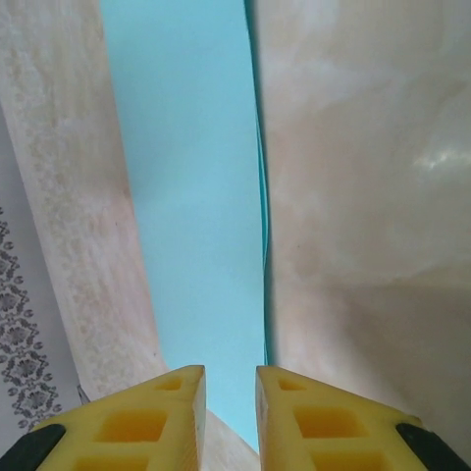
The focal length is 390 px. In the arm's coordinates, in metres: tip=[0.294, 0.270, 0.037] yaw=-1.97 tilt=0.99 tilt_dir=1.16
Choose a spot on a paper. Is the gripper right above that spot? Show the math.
Paper: pixel (180, 54)
Going straight down, the gripper lands at: (313, 343)
Offset right in the picture ≈ -0.068 m
Offset up in the picture ≈ 0.073 m
Picture right, in the arm's axes = (cos(yaw), sin(yaw)) = (cos(-1.97), sin(-1.97)) = (-0.389, -0.921)
Picture up, in the arm's axes = (-sin(yaw), cos(yaw)) = (0.921, -0.389)
Move = offset right × picture right + offset up × picture up = -0.068 × (-0.389, -0.921) + 0.073 × (0.921, -0.389) = (0.094, 0.034) m
New position = tip + move = (0.294, 0.270) + (0.094, 0.034) = (0.388, 0.304) m
Distance to move = √(0.094² + 0.034²) = 0.100 m
Lined up (within 0.02 m)? 0.100 ≥ 0.02, so no
